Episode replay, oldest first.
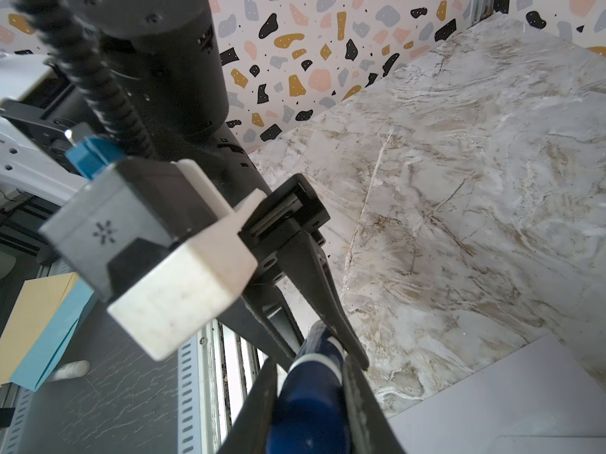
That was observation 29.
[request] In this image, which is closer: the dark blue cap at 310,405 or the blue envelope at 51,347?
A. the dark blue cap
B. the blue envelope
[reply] A
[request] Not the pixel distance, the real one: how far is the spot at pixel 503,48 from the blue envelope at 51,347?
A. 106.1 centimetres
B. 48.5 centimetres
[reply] A
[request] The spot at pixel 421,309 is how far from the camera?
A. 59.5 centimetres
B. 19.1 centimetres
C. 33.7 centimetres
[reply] C
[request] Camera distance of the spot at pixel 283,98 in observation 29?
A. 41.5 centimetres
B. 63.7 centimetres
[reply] B
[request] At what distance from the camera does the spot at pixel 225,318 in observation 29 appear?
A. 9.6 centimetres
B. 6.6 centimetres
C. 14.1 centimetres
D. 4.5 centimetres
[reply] C
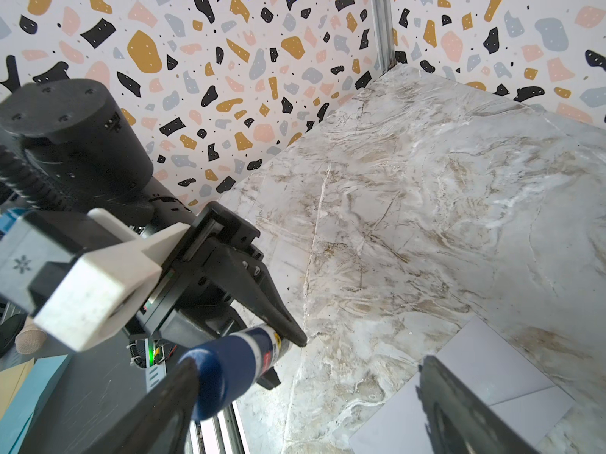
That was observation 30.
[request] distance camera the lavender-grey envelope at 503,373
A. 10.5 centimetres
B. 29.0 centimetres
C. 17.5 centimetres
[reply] B
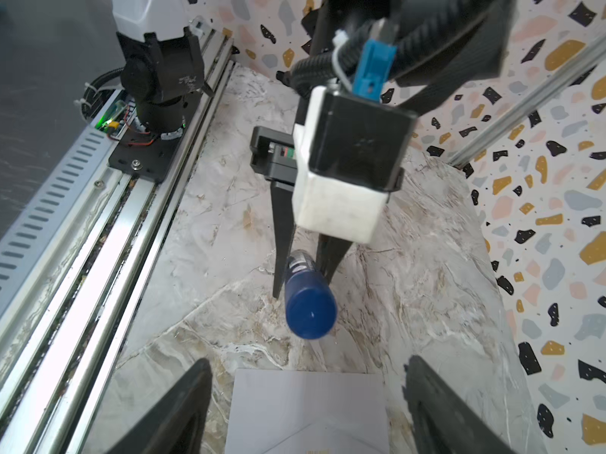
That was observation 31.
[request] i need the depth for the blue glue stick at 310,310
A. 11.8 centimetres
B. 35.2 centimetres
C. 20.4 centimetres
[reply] A
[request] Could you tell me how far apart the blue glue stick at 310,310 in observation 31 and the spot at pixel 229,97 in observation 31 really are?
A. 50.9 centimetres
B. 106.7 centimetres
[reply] A
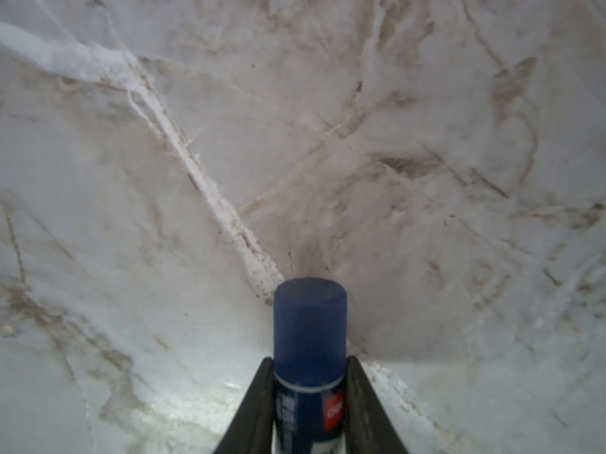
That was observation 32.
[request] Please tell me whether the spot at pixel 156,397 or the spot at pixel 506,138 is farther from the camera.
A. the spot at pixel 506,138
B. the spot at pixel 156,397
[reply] B
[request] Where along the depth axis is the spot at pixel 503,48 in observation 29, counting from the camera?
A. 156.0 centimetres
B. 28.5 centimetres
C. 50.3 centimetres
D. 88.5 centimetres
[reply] C
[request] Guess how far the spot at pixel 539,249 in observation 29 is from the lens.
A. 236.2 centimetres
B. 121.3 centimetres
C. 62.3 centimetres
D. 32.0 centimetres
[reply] D
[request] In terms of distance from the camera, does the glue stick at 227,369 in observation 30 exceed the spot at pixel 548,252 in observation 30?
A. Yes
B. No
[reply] B
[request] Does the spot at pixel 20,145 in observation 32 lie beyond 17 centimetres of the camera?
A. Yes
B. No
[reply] B
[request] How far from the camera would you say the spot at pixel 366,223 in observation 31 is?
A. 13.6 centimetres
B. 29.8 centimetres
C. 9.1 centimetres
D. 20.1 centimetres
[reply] C
